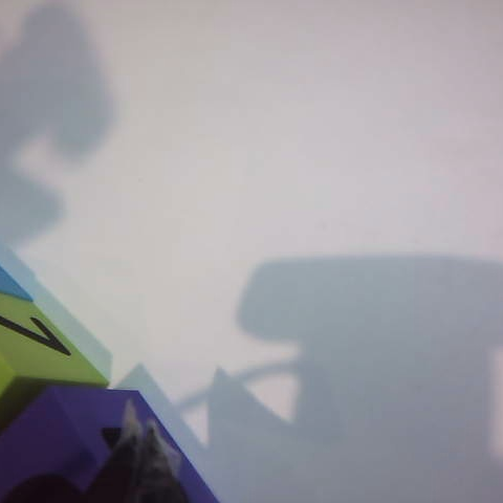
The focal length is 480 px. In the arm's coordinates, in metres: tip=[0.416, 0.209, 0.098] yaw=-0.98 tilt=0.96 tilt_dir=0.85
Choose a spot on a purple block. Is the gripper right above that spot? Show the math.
Purple block: at (53, 451)
Spot straight below the gripper: (227, 435)
Error right in the image ~ -0.029 m
Error up in the image ~ -0.005 m
Image right, in the arm's axes = (cos(yaw), sin(yaw)) = (cos(-0.98), sin(-0.98)) = (0.557, -0.830)
Image up, in the arm's axes = (-sin(yaw), cos(yaw)) = (0.830, 0.557)
Move = error right * image right + error up * image up = -0.029 * (0.557, -0.830) + (-0.005) * (0.830, 0.557) = (-0.020, 0.021) m
Goal = tip + move = (0.416, 0.209) + (-0.020, 0.021) = (0.396, 0.230) m
Distance to move = sqrt((-0.020)**2 + 0.021**2) = 0.029 m
Lined up (within 0.02 m)? 0.029 >= 0.02, so no
